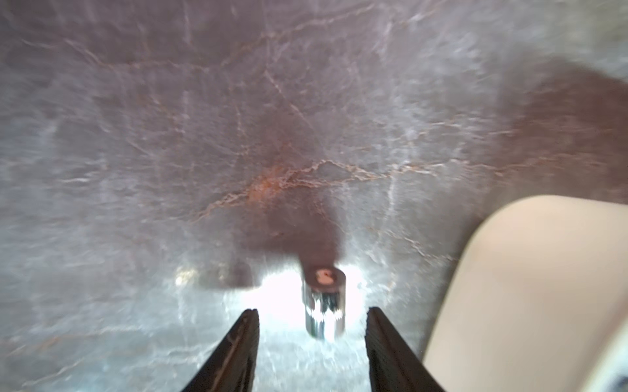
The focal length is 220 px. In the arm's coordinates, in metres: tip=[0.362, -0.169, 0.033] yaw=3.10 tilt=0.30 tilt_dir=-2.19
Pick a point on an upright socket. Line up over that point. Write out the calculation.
Upright socket: pixel (324, 302)
Where the gripper would land: (310, 314)
Gap right in the image: about 0.006 m
Gap up in the image: about 0.006 m
Image right, in the arm's axes = (cos(yaw), sin(yaw)) = (cos(3.10), sin(3.10)) = (-0.999, 0.042)
Image up, in the arm's axes = (-sin(yaw), cos(yaw)) = (-0.042, -0.999)
Move = gap right * image right + gap up * image up = 0.006 * (-0.999, 0.042) + 0.006 * (-0.042, -0.999) = (-0.006, -0.006) m
New position = tip + move = (0.362, -0.169) + (-0.006, -0.006) = (0.356, -0.175) m
Distance to move = sqrt((-0.006)^2 + (-0.006)^2) = 0.008 m
Lined up to begin with (within 0.02 m)? 0.008 < 0.02, so yes
